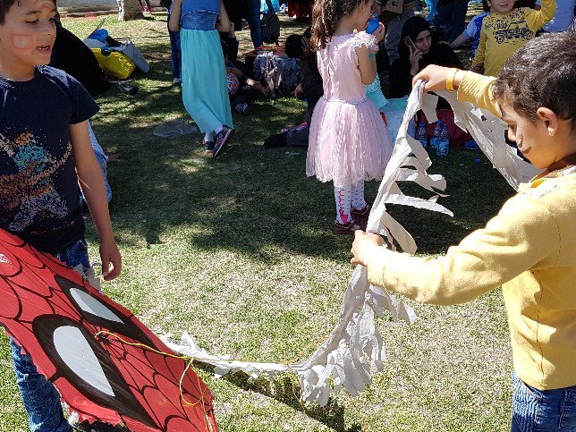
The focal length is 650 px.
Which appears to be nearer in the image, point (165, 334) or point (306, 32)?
point (165, 334)

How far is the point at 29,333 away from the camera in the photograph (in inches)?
83.1

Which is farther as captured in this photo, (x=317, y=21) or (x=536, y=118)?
(x=317, y=21)

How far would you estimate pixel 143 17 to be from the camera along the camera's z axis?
12798 mm

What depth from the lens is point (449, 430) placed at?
9.42 feet

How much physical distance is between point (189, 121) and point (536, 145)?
574 centimetres

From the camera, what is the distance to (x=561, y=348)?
1.77m

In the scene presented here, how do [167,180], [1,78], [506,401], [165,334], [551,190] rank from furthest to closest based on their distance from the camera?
[167,180] → [165,334] → [506,401] → [1,78] → [551,190]

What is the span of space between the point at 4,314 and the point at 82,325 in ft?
0.93

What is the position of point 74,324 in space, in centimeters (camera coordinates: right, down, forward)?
(-74, 37, 224)

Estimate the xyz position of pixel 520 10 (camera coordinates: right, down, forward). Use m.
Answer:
(1.89, -1.67, 5.30)

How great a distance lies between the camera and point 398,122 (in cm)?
526

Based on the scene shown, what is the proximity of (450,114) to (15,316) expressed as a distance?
182 inches

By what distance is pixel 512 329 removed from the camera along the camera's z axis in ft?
6.30

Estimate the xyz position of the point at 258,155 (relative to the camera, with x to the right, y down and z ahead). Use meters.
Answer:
(-0.28, -0.57, 6.11)

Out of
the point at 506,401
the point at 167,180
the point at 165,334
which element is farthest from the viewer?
the point at 167,180

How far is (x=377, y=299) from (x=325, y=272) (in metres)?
1.75

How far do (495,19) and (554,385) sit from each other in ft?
13.5

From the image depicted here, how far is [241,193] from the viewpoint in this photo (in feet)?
17.5

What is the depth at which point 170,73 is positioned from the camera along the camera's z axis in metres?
8.95

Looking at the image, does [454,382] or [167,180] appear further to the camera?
[167,180]

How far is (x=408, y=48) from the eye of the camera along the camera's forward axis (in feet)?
19.3

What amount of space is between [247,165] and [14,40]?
3.86 m
